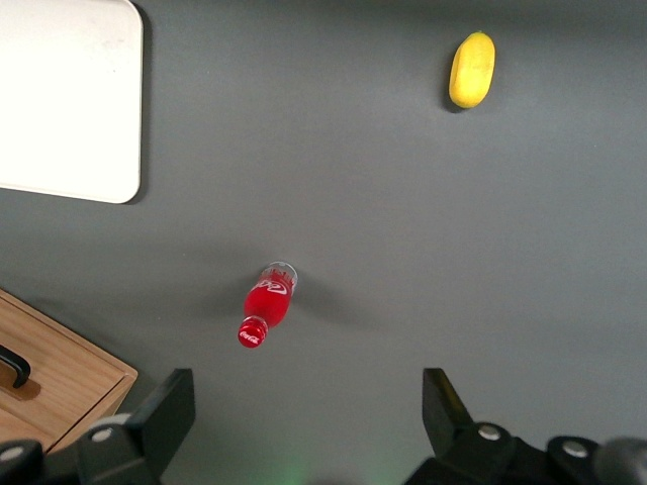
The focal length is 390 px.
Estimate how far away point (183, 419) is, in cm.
13.3
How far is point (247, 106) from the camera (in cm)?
53.0
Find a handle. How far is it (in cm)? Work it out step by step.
Location: (10, 358)
Opposite edges: (8, 349), (25, 383)
Span in pixels = √((25 − 8)² + (383 − 349)²) = 38 px
Real span ≈ 4.8 cm
Distance from the camera = focal length × real span / span in pixels = 390 × 4.8 / 38 = 49.3 cm
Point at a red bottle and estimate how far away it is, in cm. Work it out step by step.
Location: (266, 305)
Opposite edges: (249, 294), (283, 316)
Span in pixels = √((283 − 249)² + (316 − 294)²) = 40 px
Real span ≈ 4.8 cm
Distance from the camera = focal length × real span / span in pixels = 390 × 4.8 / 40 = 46.8 cm
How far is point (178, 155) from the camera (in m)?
0.548
